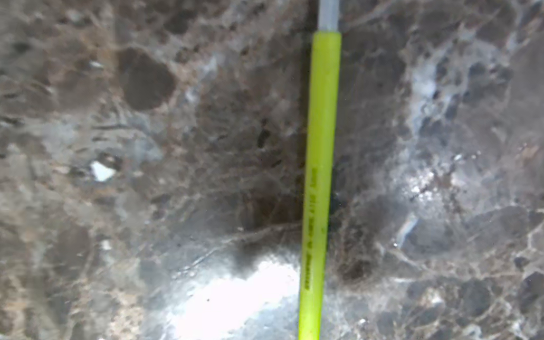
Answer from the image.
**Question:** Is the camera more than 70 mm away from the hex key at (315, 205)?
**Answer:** Yep.

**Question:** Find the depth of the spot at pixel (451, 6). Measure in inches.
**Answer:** 3.6 in.

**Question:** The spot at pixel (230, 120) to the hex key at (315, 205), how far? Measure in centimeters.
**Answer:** 3.4 cm.

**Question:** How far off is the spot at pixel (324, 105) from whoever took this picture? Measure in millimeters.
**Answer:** 95 mm.

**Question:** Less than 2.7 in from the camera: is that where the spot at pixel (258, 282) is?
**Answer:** Nope.

